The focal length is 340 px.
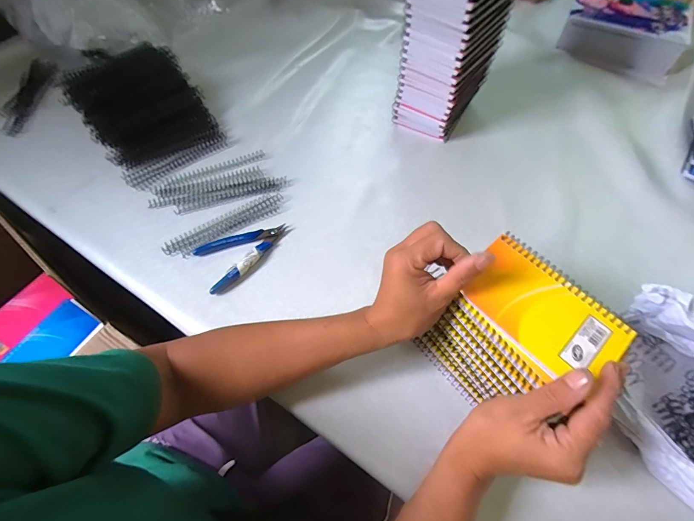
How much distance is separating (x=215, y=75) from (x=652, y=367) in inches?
31.39

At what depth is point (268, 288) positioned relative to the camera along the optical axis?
1.372ft

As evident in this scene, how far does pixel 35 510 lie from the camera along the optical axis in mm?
185

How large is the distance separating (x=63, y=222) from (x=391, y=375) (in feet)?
1.594

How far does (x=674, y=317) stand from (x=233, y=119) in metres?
0.638

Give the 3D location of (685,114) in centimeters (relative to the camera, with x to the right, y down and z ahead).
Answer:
(56.4, -24.3, 56.2)

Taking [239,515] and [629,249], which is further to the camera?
[629,249]

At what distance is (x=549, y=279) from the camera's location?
0.976ft

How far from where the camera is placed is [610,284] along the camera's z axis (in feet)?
1.399

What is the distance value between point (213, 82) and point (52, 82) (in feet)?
0.852

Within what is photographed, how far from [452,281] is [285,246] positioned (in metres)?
0.246

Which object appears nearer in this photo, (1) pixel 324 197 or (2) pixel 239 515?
(2) pixel 239 515

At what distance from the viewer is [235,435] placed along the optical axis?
48.7 centimetres

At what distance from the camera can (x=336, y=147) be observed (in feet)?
1.768

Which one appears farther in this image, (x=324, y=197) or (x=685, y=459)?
(x=324, y=197)

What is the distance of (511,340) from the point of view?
273 mm

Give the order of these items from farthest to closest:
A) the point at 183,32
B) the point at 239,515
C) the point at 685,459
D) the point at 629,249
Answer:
the point at 183,32
the point at 629,249
the point at 239,515
the point at 685,459

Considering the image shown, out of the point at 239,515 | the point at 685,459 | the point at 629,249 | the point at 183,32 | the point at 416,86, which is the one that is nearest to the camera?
the point at 685,459

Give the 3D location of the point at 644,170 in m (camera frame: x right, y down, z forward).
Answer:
(0.434, -0.131, 0.492)

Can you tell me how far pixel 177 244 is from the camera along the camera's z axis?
0.445 meters

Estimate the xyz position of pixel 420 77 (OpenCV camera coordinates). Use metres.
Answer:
(0.109, -0.270, 0.498)

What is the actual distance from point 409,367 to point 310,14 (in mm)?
784

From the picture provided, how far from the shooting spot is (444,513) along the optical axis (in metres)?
0.265
